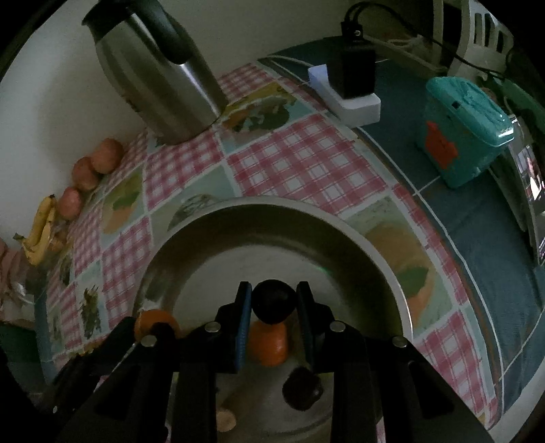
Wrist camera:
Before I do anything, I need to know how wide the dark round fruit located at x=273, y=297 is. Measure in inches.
1.0
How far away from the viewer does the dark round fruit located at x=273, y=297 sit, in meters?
0.114
